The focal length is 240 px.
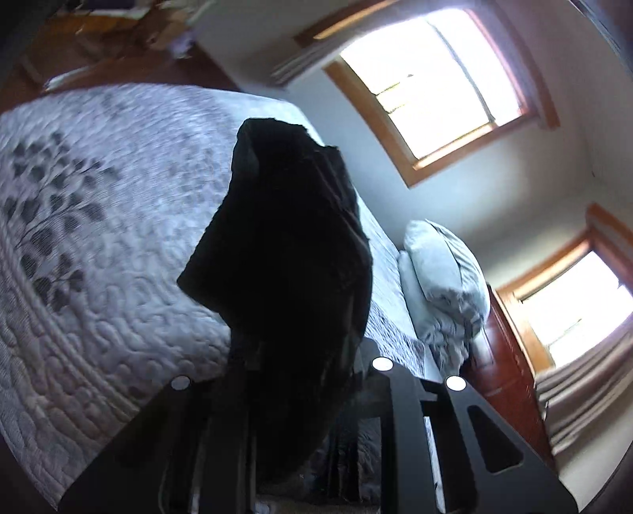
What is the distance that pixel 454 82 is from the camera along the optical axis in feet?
4.816

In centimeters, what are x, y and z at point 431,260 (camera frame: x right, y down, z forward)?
(63.3, 0.5, 124.9)

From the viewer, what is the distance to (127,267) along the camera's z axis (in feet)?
0.632

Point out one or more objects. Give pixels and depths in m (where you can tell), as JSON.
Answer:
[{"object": "pants", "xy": [285, 253]}, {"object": "dark wooden headboard", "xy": [510, 379], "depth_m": 1.043}]

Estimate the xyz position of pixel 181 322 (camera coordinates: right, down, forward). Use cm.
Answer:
(-14.1, 6.5, 22.0)

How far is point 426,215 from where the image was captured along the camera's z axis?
82.64 inches

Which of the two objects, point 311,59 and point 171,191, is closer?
point 171,191

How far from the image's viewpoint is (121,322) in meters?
0.160

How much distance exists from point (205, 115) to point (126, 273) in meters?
0.455

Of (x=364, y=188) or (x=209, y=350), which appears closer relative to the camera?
(x=209, y=350)

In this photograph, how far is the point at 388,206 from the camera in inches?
81.84

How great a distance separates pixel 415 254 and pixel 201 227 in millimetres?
1279

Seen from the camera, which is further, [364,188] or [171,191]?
[364,188]

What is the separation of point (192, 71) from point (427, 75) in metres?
1.953

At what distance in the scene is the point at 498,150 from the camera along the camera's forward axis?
163.7cm

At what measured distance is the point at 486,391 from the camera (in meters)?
1.082

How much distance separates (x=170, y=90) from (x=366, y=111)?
67.67 inches

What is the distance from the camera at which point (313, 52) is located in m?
1.321
